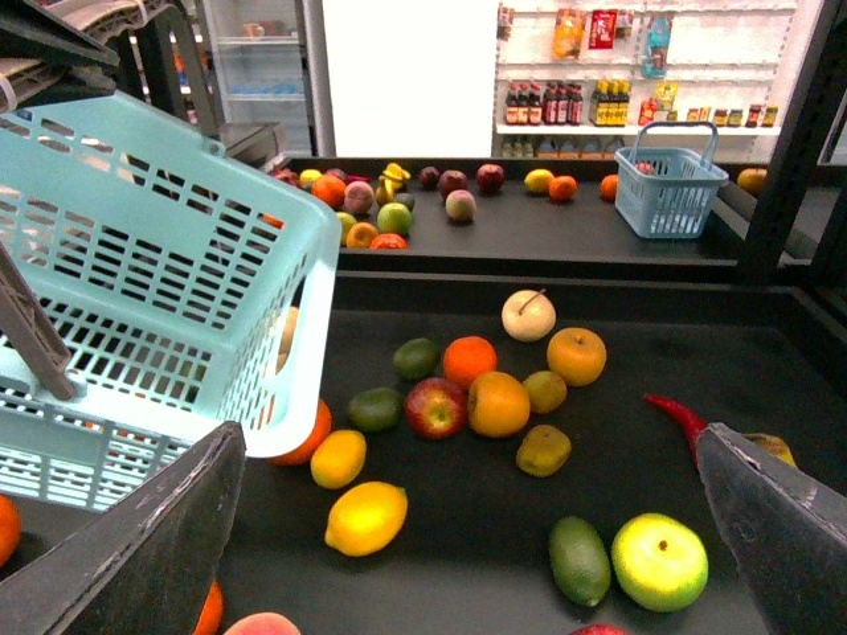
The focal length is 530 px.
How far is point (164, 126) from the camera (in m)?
0.44
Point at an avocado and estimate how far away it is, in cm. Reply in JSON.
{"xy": [579, 560], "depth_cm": 49.7}
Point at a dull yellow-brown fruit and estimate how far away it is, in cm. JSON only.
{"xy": [543, 451], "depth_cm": 62.5}
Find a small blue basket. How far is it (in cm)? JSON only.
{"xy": [668, 192], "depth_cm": 123.5}
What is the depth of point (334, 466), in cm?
59.9
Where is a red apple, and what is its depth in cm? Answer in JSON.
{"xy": [436, 406], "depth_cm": 66.4}
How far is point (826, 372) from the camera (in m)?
0.80
